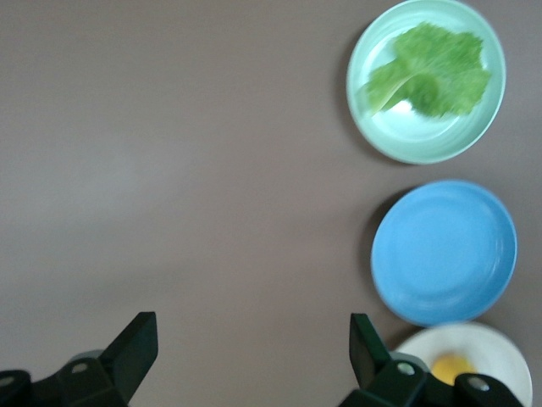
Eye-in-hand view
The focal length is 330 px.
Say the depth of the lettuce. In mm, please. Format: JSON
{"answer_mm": 405}
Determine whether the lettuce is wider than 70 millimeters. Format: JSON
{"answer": true}
